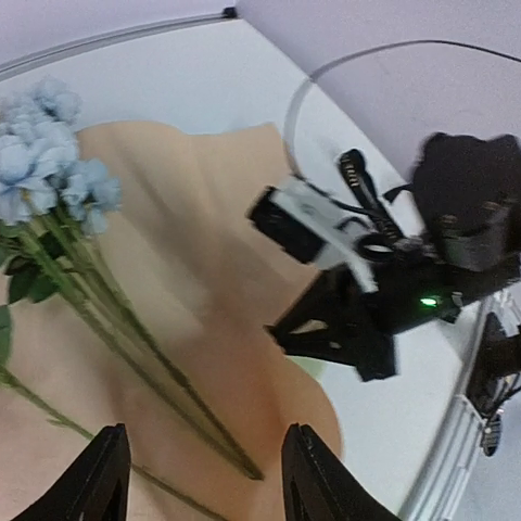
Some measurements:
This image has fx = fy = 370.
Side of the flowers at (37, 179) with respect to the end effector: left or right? left
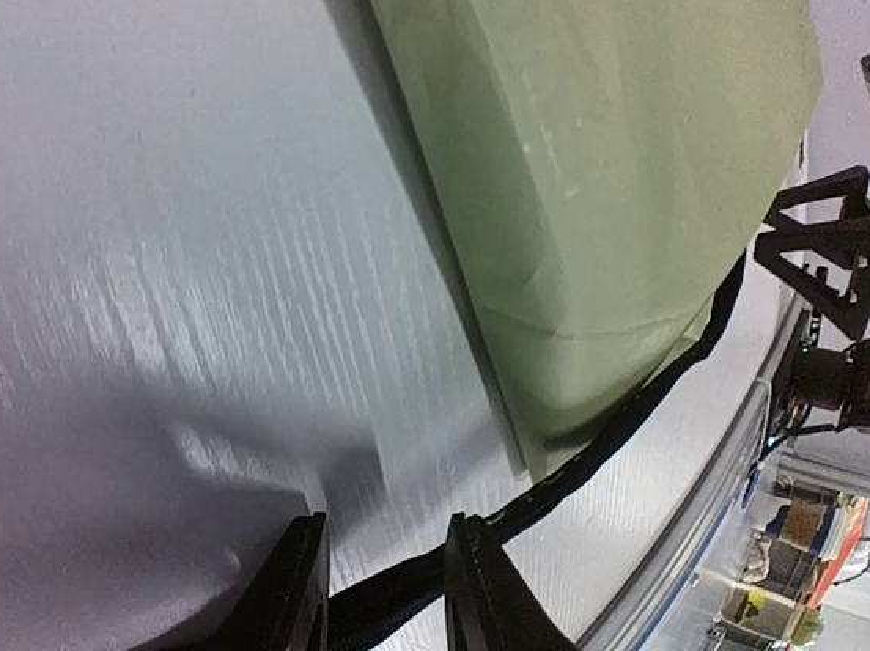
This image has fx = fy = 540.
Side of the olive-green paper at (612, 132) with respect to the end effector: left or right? right
